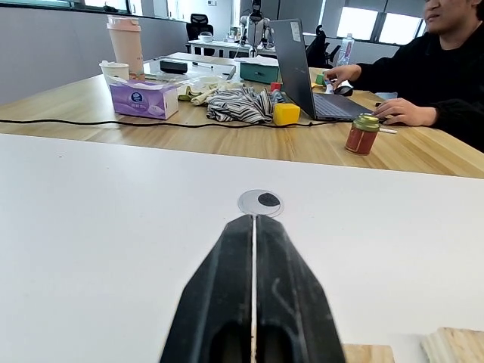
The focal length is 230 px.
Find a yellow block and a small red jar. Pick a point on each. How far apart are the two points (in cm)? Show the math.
Yellow block: at (286, 113), depth ≈ 55.4 cm
Small red jar: at (365, 128), depth ≈ 43.8 cm
Offset in the image plane ≈ 15.1 cm
Depth offset = 55.4 − 43.8 = 11.6 cm
Straight-line distance = √(offset in the image plane² + depth offset²) = √(15.1² + 11.6²) = 19.0 cm
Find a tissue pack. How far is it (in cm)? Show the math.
Position in the image: (138, 98)
Edge pixels: (141, 116), (145, 82)
Span in pixels = √((145 − 141)² + (116 − 82)²) = 34 px
Real span ≈ 7.5 cm
Distance = focal length × real span ÷ span in pixels = 230 × 7.5 ÷ 34 = 50.7 cm
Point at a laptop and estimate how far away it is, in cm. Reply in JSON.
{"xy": [325, 107], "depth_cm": 70.9}
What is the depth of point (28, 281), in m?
0.182
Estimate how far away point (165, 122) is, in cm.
52.5
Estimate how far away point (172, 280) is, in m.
0.194
